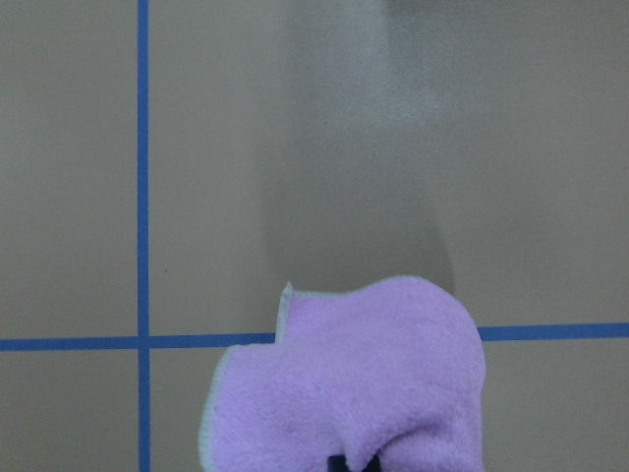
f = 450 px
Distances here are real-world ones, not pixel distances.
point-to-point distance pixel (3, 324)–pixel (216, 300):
198 millimetres
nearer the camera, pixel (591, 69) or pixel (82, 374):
Pixel (591, 69)
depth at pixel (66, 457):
376 millimetres
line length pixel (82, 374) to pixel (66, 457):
70 millimetres
